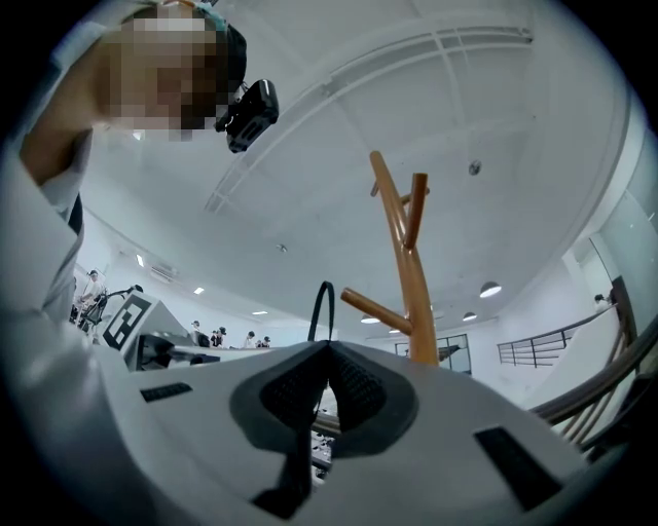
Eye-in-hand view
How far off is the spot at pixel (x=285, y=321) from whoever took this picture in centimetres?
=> about 696 cm
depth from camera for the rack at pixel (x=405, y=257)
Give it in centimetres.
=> about 20 cm
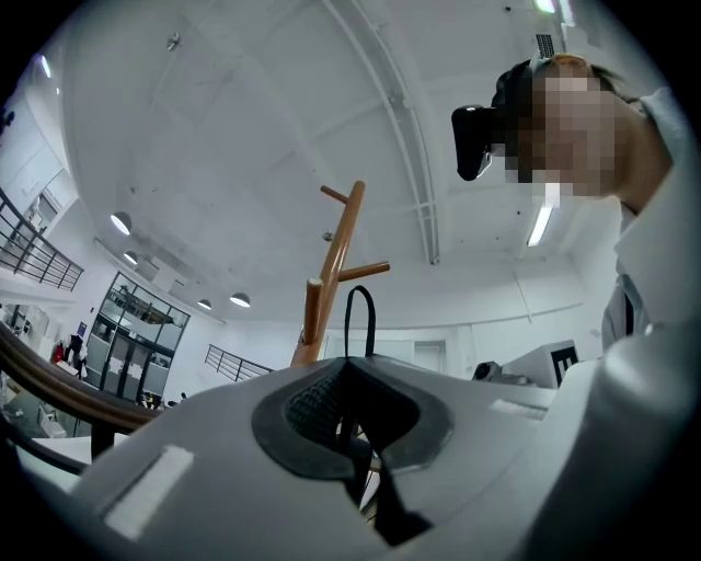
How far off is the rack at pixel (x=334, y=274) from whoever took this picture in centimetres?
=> about 26 cm
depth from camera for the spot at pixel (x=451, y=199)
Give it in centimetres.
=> about 209 cm
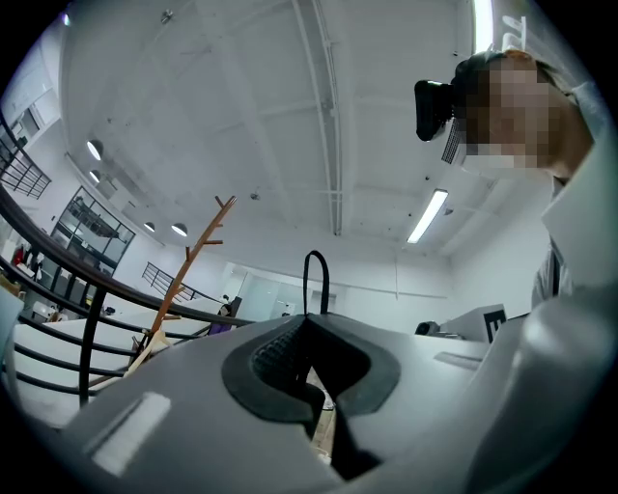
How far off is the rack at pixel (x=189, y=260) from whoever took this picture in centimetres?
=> about 57 cm
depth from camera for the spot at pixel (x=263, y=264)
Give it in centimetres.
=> about 370 cm
